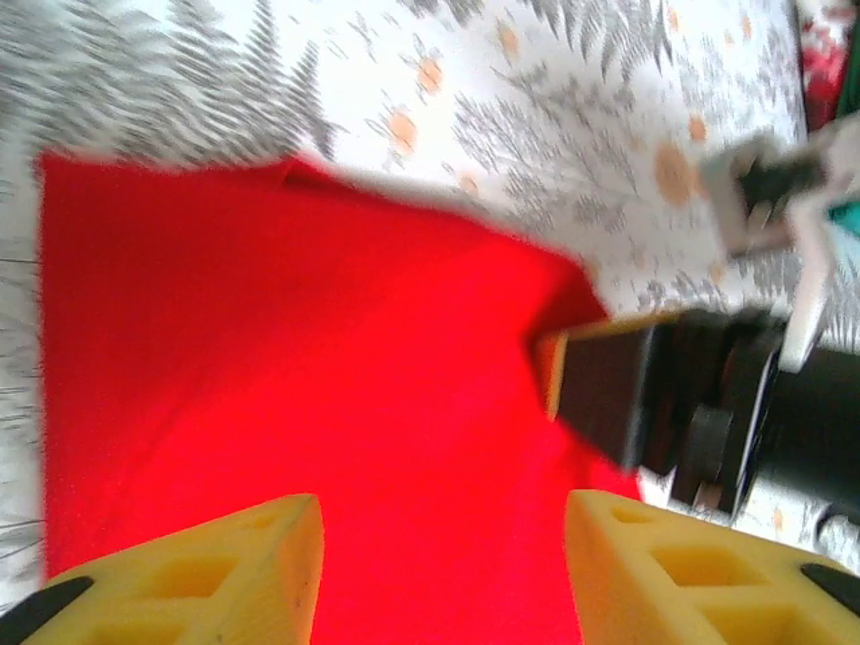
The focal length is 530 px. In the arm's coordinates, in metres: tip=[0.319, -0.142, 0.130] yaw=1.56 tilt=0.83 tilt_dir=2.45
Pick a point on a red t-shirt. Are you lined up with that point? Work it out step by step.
Red t-shirt: at (297, 364)
Where the gripper would land if lowered straight down: (270, 466)
Offset right in the picture ≈ 0.009 m
Offset up in the picture ≈ 0.035 m
Picture right, in the arm's axes = (cos(yaw), sin(yaw)) = (cos(1.56), sin(1.56)) = (0.011, 1.000)
Picture up, in the arm's axes = (-sin(yaw), cos(yaw)) = (-1.000, 0.011)
Move = offset right × picture right + offset up × picture up = 0.009 × (0.011, 1.000) + 0.035 × (-1.000, 0.011) = (-0.035, 0.009) m
Target = tip + move = (0.319, -0.142) + (-0.035, 0.009) = (0.284, -0.133) m
Length of the move = √((-0.035)² + 0.009²) = 0.036 m
Lined up (within 0.02 m)? 0.036 ≥ 0.02, so no
